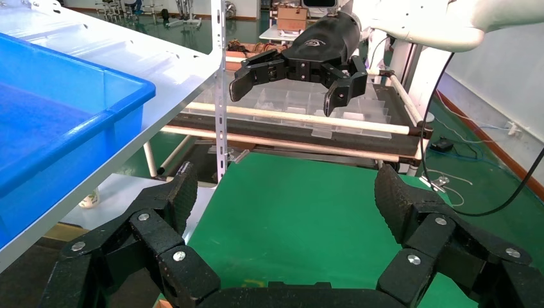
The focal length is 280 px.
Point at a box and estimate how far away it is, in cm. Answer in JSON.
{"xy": [291, 15], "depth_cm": 315.7}
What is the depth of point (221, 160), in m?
0.774
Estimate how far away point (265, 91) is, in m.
1.204
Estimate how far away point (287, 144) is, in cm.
100.5
